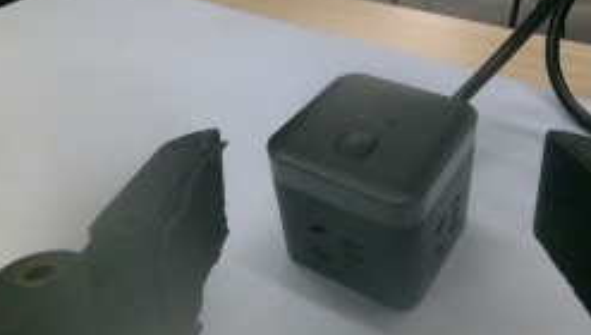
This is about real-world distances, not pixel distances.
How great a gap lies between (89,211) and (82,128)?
74 mm

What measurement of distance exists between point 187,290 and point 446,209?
4.64 inches

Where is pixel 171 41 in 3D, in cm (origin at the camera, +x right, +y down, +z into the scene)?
(-8.9, -9.1, 37.6)

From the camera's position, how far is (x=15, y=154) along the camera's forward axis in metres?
0.294

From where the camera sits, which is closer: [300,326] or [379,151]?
[379,151]

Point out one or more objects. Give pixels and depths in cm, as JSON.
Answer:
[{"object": "black socket cube", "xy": [372, 190], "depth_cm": 15.9}]

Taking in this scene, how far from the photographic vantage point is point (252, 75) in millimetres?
326

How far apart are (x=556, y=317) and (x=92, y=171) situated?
8.77 inches

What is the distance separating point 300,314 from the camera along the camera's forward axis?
0.194 meters

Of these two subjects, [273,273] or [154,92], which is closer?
[273,273]

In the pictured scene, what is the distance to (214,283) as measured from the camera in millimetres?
210

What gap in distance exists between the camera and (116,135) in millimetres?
295

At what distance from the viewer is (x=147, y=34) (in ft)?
1.278

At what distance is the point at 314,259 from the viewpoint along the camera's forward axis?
7.90 inches

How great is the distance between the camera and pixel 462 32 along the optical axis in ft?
1.244

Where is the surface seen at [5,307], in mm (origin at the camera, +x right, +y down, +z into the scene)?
(-33, 16, 63)

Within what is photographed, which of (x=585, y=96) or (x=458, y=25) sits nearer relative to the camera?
(x=585, y=96)
